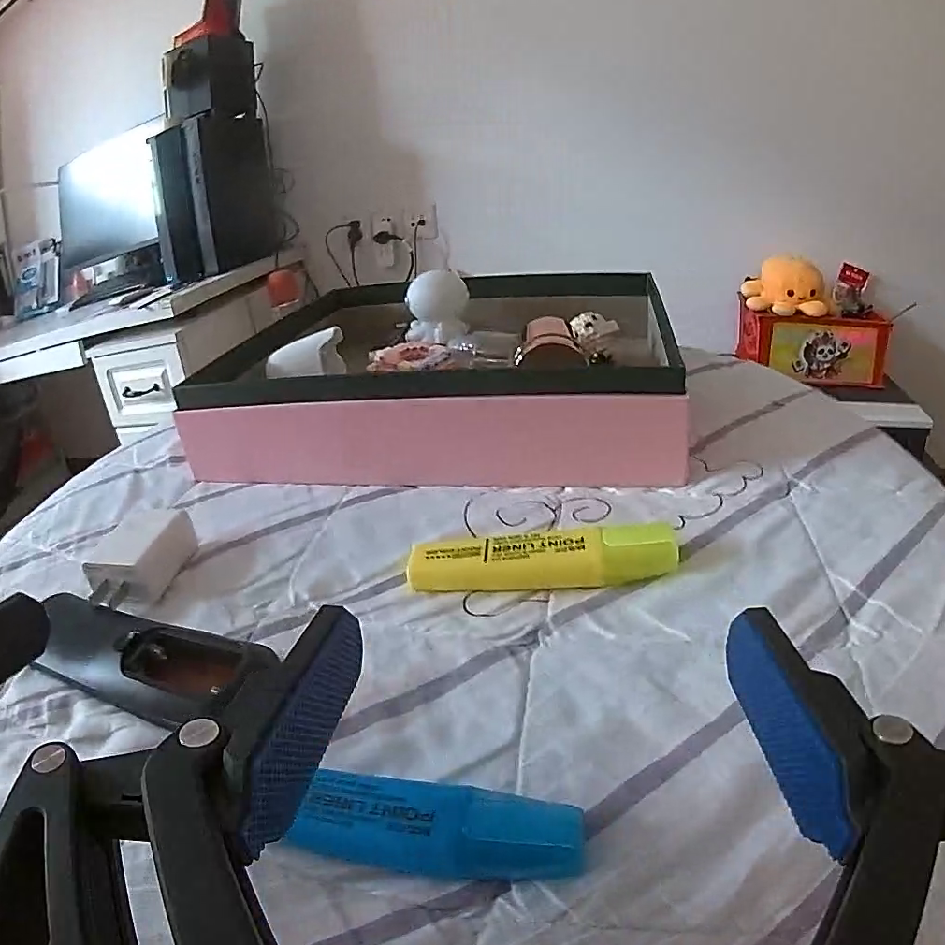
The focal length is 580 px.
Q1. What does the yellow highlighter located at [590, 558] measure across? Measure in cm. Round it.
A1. The width of the yellow highlighter located at [590, 558] is 2 centimetres.

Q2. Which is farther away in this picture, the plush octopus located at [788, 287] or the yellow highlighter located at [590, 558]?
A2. Comparing the yellow highlighter located at [590, 558] and the plush octopus located at [788, 287], the more distant object is the plush octopus.

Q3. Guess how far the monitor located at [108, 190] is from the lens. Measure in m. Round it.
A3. In camera coordinates, the monitor located at [108, 190] has a depth of 1.14 metres.

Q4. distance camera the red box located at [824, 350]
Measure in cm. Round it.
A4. The distance from the camera to the red box located at [824, 350] is 112 centimetres.

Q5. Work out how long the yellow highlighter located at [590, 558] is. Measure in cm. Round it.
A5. From one end to the other, the yellow highlighter located at [590, 558] is roughly 10 centimetres.

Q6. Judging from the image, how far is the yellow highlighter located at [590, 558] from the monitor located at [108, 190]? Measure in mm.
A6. Straight-line distance, the yellow highlighter located at [590, 558] to the monitor located at [108, 190]: 1746 millimetres.

